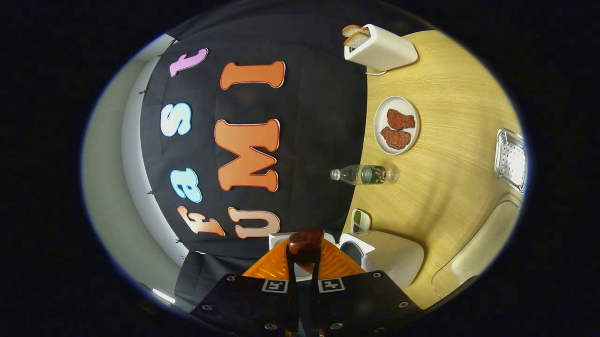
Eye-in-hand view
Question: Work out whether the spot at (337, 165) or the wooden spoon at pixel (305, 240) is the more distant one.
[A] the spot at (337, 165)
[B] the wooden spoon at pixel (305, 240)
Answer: A

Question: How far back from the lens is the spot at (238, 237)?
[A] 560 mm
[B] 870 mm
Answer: B

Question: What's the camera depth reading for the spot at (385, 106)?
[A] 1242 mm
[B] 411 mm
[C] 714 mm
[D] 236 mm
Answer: B

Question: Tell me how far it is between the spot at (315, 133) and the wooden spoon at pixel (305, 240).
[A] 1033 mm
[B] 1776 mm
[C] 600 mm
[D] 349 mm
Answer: C

